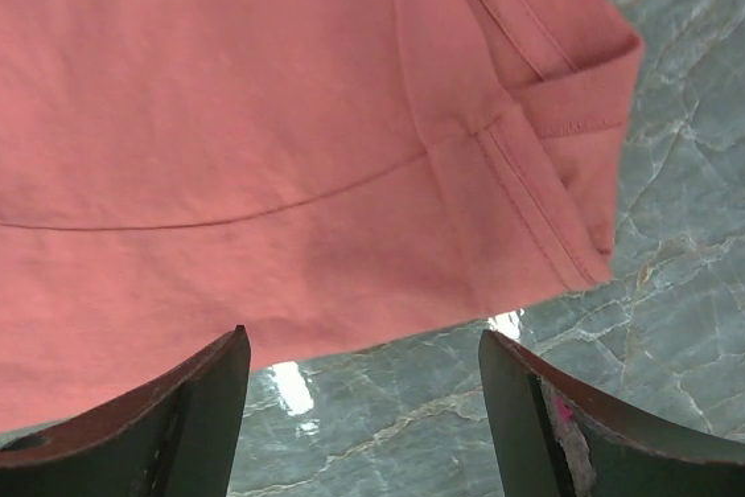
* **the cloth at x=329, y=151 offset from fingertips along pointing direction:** 7.3 centimetres
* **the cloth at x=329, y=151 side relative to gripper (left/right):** left
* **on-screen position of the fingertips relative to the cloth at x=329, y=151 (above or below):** below
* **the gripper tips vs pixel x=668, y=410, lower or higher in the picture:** higher
